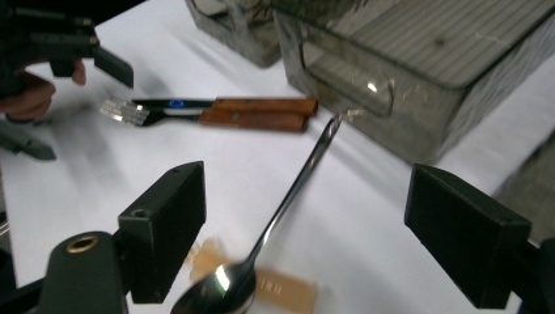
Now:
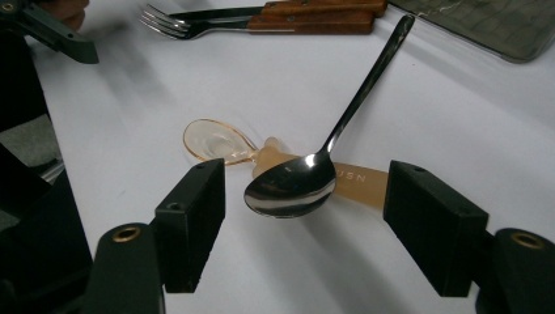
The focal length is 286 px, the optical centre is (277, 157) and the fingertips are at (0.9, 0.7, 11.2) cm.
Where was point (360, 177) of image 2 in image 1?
[276, 289]
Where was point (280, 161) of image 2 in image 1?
[211, 268]
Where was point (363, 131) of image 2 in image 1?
[290, 232]
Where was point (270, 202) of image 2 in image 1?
out of view
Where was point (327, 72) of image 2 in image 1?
[265, 169]
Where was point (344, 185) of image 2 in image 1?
[264, 295]
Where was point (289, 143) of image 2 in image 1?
[227, 241]
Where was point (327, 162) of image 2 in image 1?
[248, 275]
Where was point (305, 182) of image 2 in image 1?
[217, 306]
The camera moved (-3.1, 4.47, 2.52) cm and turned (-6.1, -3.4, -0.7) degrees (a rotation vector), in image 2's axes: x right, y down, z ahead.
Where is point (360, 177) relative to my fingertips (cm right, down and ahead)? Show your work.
Match in image 1: (276, 289)
Lens distortion: small
Without the rotation = (276, 289) rotated by (6.1, 3.4, 0.7) degrees = (291, 254)
Disparity in y = 254 - 177 = 77 px
Pixels from centre = 254 - 157 = 97 px
Depth = (focal length × move down - pixels from centre × move ahead) / disparity = (286 × 4.47 - 97 × 2.52) / 77 = (1278.42 - 244.44) / 77 = 1033.98 / 77 = 13.4 cm
Right of the camera = (x - centre x) × depth / focal length = (360 - 277) × 13.4 / 286 = 3.9 cm
Down from the camera = (y - centre y) × depth / focal length = (177 - 157) × 13.4 / 286 = 0.9 cm
From the fingertips = (right, down, depth) - fingertips = (3.9, 0.9, 13.4) - (0.9, 0.7, 11.2) = (3.0, 0.2, 2.2) cm
Between the fingers? no
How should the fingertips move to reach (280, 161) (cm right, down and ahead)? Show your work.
Match in image 1: (211, 268)
Lens distortion: small
Without the rotation = (211, 268) rotated by (6.1, 3.4, 0.7) degrees = (229, 232)
Disparity in y = 232 - 161 = 71 px
Pixels from centre = 232 - 157 = 75 px
Depth = (focal length × move down - pixels from centre × move ahead) / disparity = (286 × 4.47 - 75 × 2.52) / 71 = (1278.42 - 189) / 71 = 1089.42 / 71 = 15.3 cm
Right of the camera = (x - centre x) × depth / focal length = (280 - 277) × 15.3 / 286 = 0.2 cm
Down from the camera = (y - centre y) × depth / focal length = (161 - 157) × 15.3 / 286 = 0.2 cm
From the fingertips = (right, down, depth) - fingertips = (0.2, 0.2, 15.3) - (0.9, 0.7, 11.2) = (-0.7, -0.5, 4.1) cm
Between the fingers? no
